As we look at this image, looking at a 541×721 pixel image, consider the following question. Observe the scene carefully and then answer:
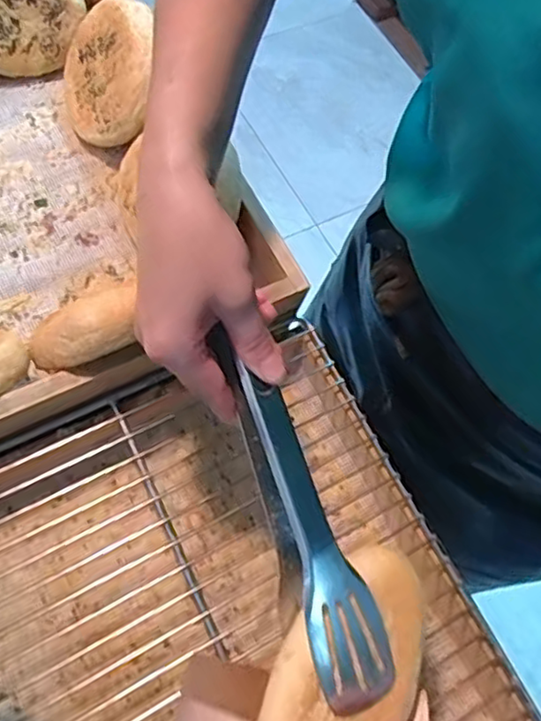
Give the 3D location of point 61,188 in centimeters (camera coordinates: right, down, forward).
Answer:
(-18.1, -14.9, 52.3)

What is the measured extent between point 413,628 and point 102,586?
19.8cm

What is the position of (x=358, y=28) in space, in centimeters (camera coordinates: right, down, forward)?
(24.6, -91.2, 165.3)

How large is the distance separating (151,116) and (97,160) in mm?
246

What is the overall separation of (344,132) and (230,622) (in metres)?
1.450

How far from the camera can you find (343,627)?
35.3 centimetres

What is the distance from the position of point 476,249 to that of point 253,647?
1.003 feet

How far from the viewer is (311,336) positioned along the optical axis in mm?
473

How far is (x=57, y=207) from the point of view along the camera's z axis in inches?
20.33

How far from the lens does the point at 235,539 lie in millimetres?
467

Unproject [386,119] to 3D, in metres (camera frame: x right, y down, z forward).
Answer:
(0.312, -0.650, 1.664)

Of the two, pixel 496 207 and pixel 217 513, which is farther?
pixel 217 513

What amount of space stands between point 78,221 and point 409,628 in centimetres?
37.1

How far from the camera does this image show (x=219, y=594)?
457 mm

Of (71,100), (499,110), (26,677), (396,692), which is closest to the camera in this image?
(499,110)

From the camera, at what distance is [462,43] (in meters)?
0.217

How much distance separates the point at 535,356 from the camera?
288 mm

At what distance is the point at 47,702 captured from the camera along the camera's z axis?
41.9cm

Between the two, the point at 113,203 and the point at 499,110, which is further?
the point at 113,203

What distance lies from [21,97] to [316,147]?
117.4 centimetres

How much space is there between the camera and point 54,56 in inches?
21.44

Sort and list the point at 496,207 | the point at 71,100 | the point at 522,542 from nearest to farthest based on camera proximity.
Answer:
1. the point at 496,207
2. the point at 71,100
3. the point at 522,542

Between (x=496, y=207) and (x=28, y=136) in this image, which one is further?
(x=28, y=136)
